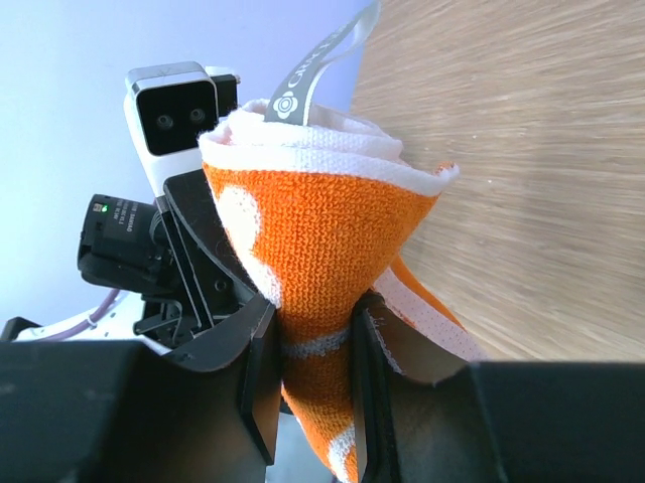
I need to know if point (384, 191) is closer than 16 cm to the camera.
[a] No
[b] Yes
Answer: b
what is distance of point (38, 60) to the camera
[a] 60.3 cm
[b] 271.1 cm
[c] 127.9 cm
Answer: a
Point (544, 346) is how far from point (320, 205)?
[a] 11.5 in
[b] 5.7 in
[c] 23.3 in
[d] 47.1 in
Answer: a
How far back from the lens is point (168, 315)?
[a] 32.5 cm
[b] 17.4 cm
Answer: a
